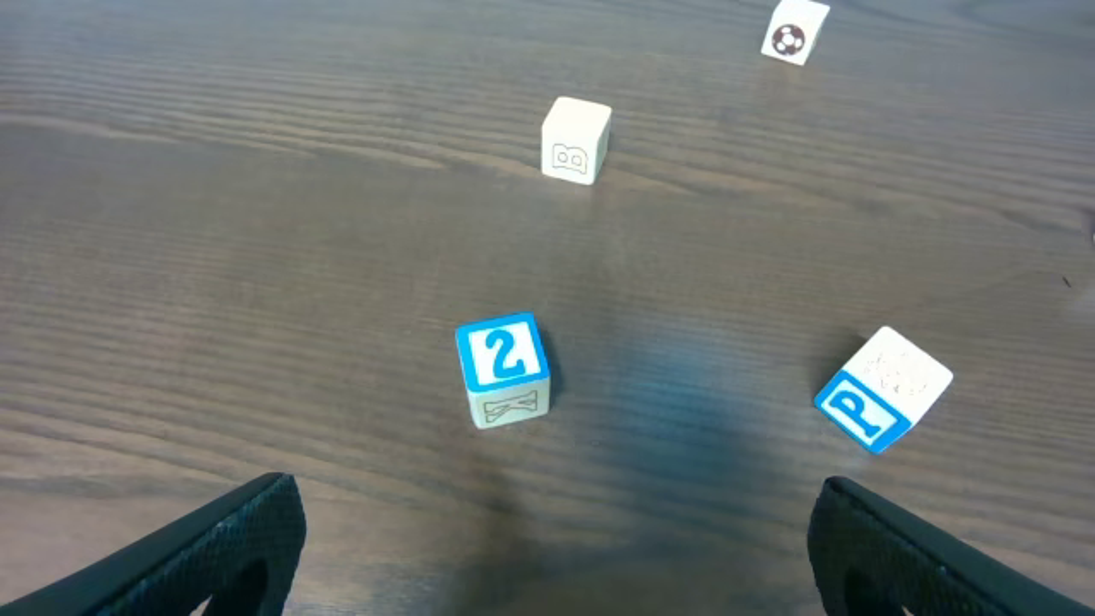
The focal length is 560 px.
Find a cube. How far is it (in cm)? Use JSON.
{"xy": [892, 382], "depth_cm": 20.0}
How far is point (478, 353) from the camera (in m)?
0.20
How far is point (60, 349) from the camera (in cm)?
23.5
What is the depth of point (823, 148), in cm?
32.4
